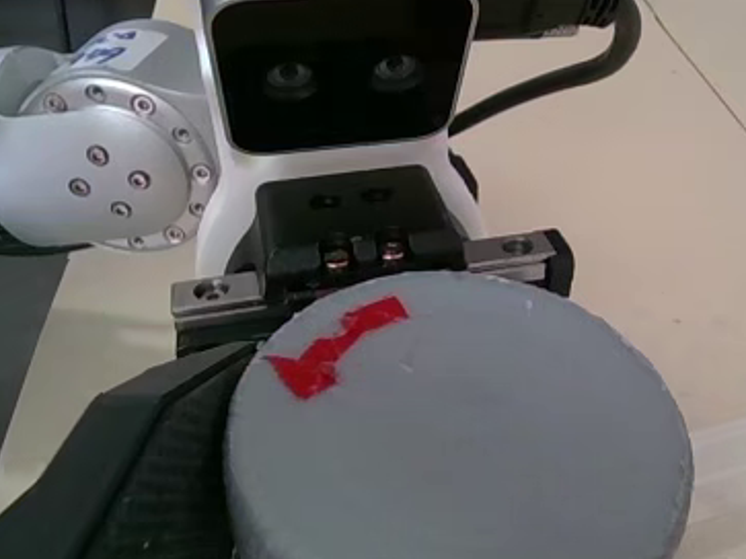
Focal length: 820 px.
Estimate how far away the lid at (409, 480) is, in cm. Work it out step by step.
True span ≈ 4.5 cm
Edges: (229, 480), (691, 480)
Span in pixels = 691 − 229 = 462 px
Distance from the camera = focal length × true span ÷ span in pixels = 820 × 4.5 ÷ 462 = 8.0 cm
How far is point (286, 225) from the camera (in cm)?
14.7
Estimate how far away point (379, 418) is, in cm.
8.2
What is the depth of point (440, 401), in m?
0.084
